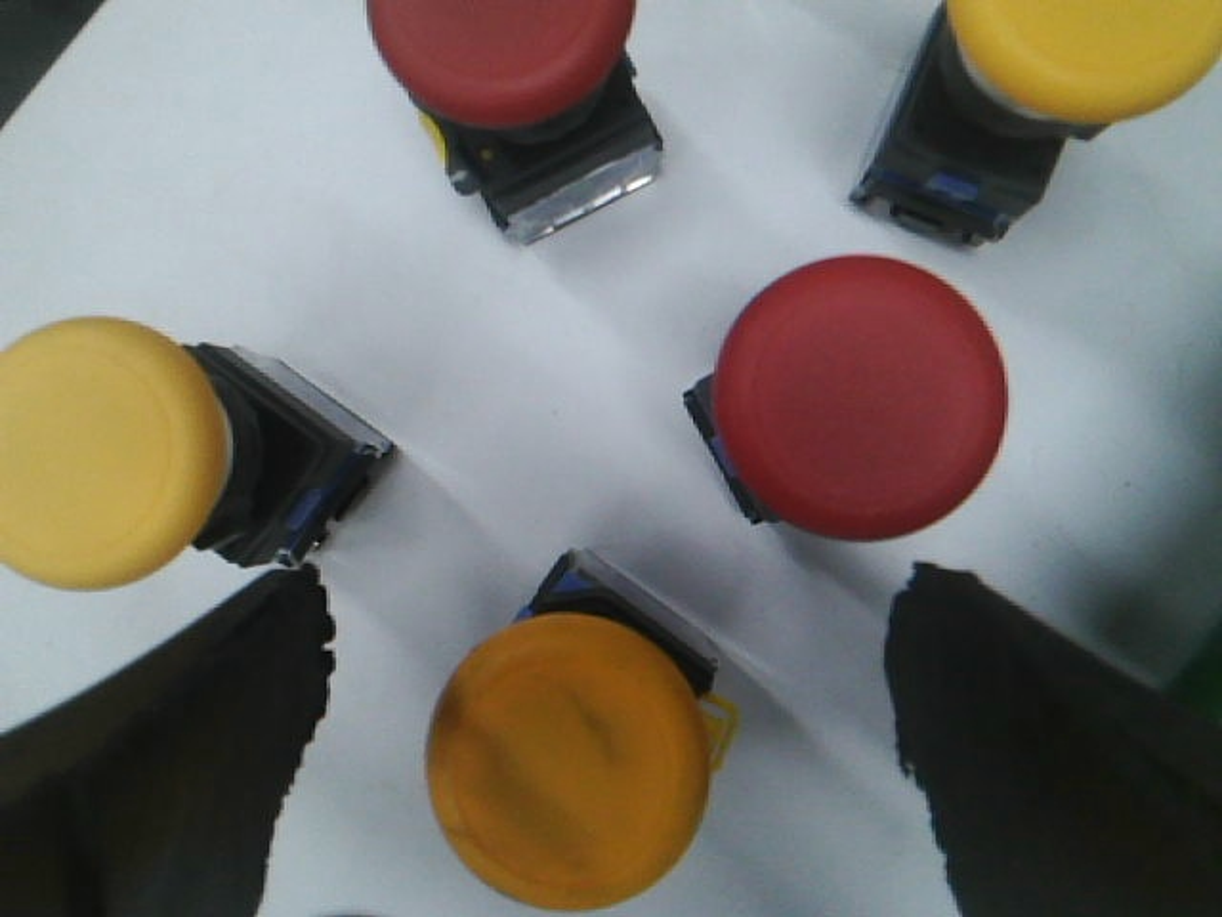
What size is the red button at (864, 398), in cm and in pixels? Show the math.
Physical span ≈ 3.7 cm
Endpoints: (713, 398), (1005, 398)
Span in pixels = 1005 - 713 = 292 px
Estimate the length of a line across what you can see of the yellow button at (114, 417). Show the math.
Physical span ≈ 3.7 cm
Endpoints: (114, 319), (114, 585)
Span in pixels = 585 - 319 = 266 px
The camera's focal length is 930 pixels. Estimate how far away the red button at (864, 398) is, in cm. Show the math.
Depth = focal length · physical span / span in pixels = 930 · 3.7 / 292 = 11.8 cm
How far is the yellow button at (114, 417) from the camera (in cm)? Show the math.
Depth = focal length · physical span / span in pixels = 930 · 3.7 / 266 = 12.9 cm
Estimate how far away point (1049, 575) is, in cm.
19.2
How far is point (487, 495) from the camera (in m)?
0.200
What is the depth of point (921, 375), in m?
0.122
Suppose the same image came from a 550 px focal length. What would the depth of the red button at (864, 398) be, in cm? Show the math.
Depth = focal length · physical span / span in pixels = 550 · 3.7 / 292 = 7.0 cm
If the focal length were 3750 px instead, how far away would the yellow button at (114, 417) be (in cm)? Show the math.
Depth = focal length · physical span / span in pixels = 3750 · 3.7 / 266 = 52.2 cm
